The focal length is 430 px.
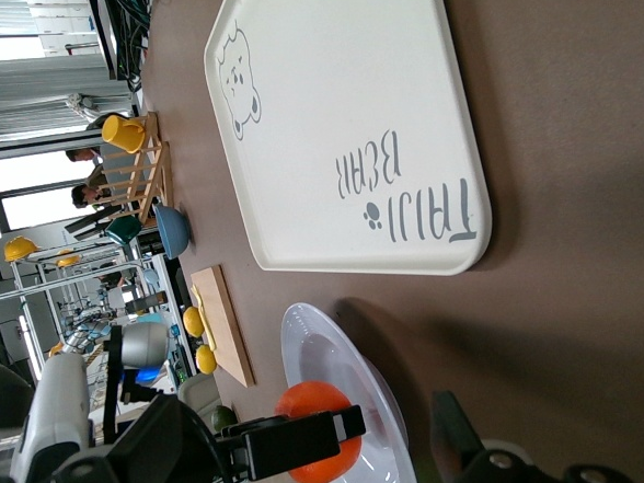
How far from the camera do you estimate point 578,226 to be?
0.534 ft

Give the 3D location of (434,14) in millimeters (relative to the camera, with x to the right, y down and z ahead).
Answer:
(51, -103, 191)

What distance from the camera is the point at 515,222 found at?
189mm

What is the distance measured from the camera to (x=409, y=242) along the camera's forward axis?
26.0cm

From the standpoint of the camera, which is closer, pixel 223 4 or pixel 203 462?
pixel 203 462

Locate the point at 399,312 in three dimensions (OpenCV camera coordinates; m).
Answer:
(0.054, 0.050, 0.296)

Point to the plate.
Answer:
(354,386)

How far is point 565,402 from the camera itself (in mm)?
189

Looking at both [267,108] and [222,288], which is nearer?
[267,108]

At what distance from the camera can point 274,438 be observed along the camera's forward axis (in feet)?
0.934

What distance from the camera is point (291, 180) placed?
1.289 ft

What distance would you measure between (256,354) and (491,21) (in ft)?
2.124

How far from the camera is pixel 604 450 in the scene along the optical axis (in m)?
0.177

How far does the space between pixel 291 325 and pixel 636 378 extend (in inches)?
11.34

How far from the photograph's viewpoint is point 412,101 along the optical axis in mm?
225

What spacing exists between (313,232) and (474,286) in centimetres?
18.4

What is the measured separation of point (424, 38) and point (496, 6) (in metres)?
0.041

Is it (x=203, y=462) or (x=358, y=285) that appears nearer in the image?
(x=203, y=462)
